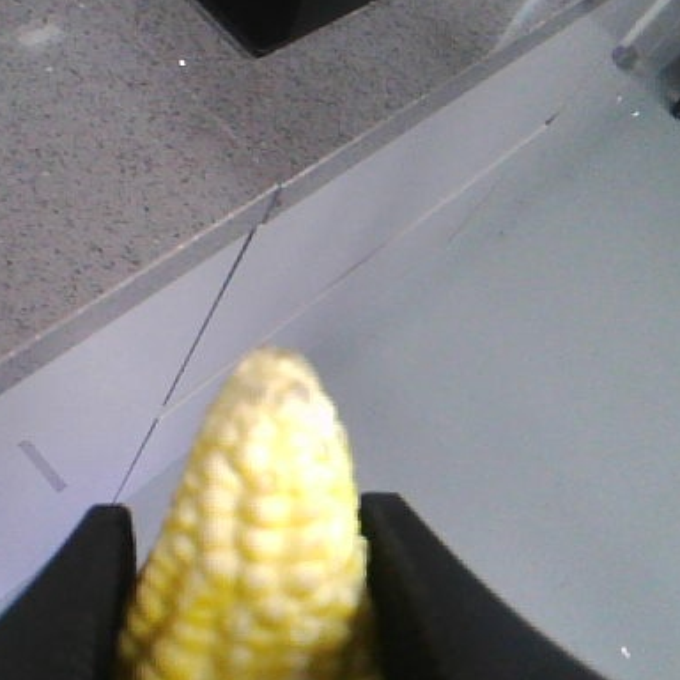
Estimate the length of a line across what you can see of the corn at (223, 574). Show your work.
Actual size ≈ 2.4 cm
Edge pixels: (141, 572), (366, 579)
Size in the image = √((366 - 141)² + (579 - 572)²) = 225 px
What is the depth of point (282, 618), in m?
0.086
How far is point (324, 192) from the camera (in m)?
0.649
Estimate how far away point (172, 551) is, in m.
0.092
